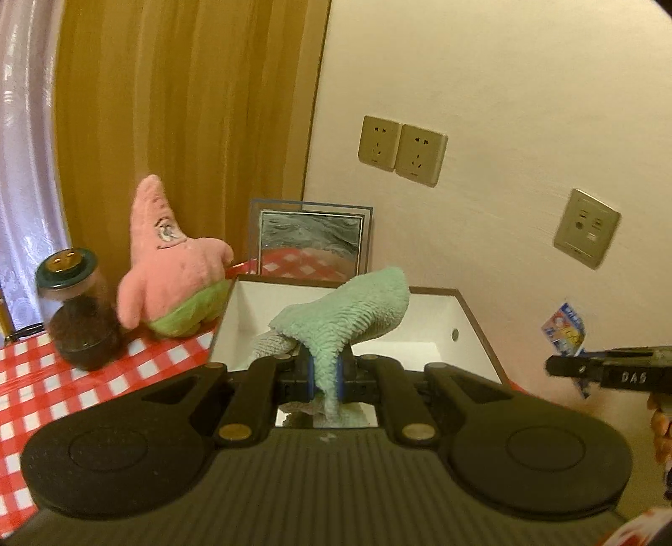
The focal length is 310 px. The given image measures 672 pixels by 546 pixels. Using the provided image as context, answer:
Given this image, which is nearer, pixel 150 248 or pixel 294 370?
pixel 294 370

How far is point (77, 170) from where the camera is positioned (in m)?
0.34

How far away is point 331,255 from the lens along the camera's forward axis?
1.871 ft

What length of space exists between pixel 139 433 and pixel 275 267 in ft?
1.68

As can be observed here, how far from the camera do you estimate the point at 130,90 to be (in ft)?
1.13

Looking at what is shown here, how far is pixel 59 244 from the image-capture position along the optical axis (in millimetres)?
362

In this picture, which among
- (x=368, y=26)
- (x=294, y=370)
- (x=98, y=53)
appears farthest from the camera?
(x=368, y=26)

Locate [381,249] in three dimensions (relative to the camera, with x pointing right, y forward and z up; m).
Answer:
(0.105, 0.608, 0.033)

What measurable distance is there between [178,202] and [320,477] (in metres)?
0.54

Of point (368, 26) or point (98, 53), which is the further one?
point (368, 26)

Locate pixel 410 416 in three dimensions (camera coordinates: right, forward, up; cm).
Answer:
(1.9, 6.5, -3.5)

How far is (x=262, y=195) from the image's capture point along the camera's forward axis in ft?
2.07

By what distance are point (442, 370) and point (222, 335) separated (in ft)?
1.03

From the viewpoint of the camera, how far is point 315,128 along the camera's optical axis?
0.64 metres

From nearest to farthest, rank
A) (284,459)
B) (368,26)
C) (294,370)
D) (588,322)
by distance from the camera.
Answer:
(284,459), (294,370), (588,322), (368,26)

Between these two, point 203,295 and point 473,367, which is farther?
point 203,295

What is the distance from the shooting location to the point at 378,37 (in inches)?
18.09

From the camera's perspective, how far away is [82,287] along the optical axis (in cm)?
31.9

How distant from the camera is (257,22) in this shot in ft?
1.38

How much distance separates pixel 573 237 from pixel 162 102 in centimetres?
64.2

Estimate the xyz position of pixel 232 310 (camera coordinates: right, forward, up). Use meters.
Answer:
(-0.128, 0.411, -0.060)

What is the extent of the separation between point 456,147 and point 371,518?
0.50 metres

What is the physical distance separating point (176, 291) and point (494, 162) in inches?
19.65
